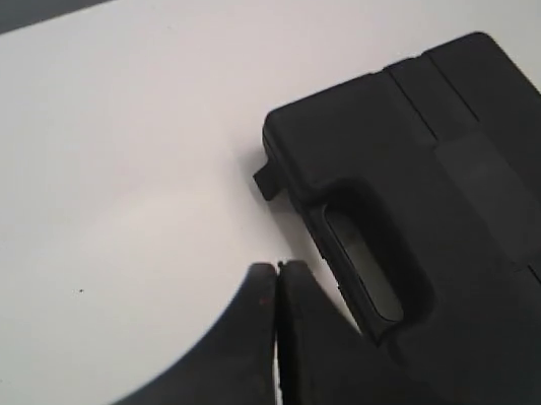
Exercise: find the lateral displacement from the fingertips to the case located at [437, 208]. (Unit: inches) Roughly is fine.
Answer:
Right 4 inches.
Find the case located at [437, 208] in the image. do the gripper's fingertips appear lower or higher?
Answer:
Lower.
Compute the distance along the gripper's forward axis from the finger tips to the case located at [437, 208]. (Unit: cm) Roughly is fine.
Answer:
Approximately 21 centimeters.
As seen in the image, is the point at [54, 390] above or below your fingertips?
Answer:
Below.
